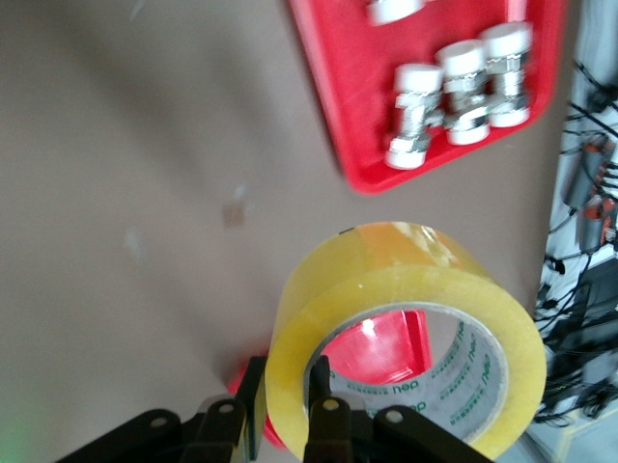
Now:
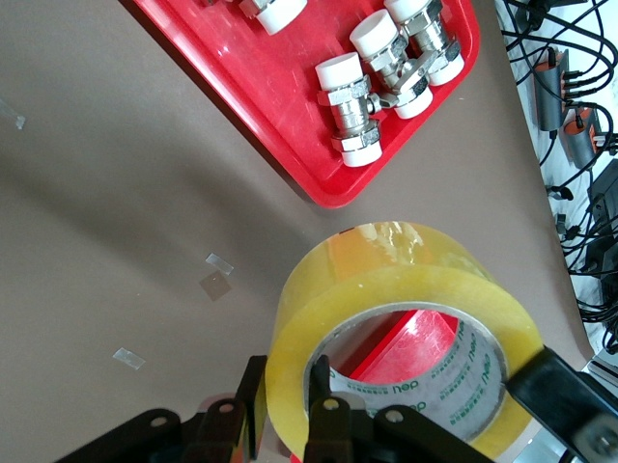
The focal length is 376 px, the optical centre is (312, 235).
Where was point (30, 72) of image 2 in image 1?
out of view
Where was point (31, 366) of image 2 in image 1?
[56, 218]
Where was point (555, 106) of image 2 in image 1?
[585, 187]
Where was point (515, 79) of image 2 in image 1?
[560, 148]
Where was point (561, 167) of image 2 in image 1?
[567, 243]
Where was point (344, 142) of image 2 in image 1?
[395, 140]
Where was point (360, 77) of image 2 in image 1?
[433, 91]
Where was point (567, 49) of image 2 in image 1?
[616, 141]
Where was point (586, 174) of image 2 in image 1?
[585, 258]
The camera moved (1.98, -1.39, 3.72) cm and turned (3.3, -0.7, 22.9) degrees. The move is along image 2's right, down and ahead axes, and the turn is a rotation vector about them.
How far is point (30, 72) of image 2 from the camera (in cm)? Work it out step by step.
Match in image 1: out of view, so can't triangulate
Depth ≈ 26.7 cm
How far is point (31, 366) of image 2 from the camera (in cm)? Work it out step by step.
Match in image 1: (56, 218)
Lens distortion: small
Without the rotation = (56, 218) rotated by (-3.3, 0.7, -22.9) degrees = (79, 339)
Disparity in x = 79 − 31 = 48 px
Pixels from centre = 79 − 312 = -233 px
Depth = (focal length × move right − pixels from centre × move ahead) ÷ disparity = (376 × 1.98 − (-233) × 3.72) ÷ 48 = (744.48 − (-866.76)) ÷ 48 = 1611.24 ÷ 48 = 33.6 cm
